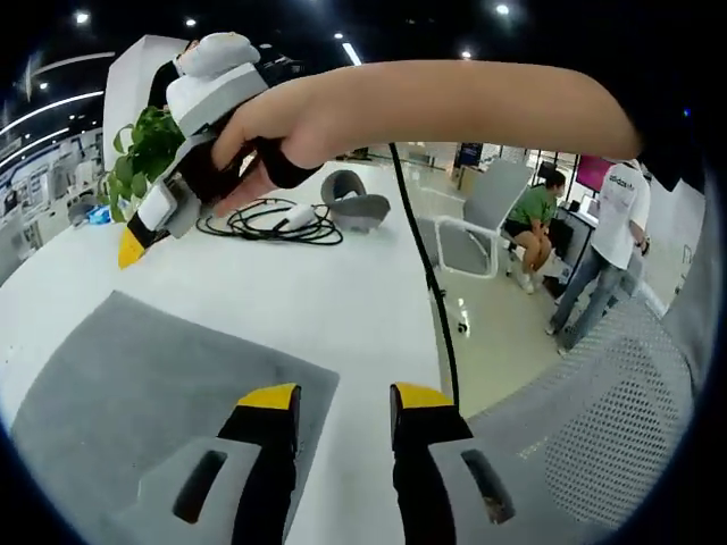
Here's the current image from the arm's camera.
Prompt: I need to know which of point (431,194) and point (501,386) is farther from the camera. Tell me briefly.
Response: Point (431,194) is further.

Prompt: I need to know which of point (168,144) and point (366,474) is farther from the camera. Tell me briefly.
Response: Point (168,144) is further.

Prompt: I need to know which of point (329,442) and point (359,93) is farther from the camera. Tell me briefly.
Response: Point (329,442) is further.

